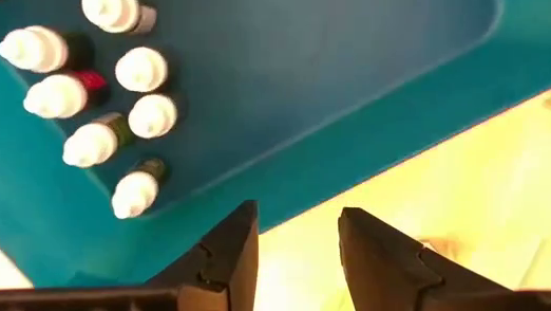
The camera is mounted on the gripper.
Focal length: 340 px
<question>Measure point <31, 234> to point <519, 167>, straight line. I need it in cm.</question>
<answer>approximately 26 centimeters</answer>
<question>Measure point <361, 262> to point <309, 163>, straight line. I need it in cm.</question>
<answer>approximately 8 centimeters</answer>
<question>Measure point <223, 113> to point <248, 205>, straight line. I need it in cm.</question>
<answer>approximately 9 centimeters</answer>
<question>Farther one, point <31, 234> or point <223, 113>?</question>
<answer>point <223, 113></answer>
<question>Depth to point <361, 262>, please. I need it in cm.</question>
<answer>approximately 9 centimeters</answer>
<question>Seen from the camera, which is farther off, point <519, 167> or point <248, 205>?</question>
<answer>point <519, 167></answer>
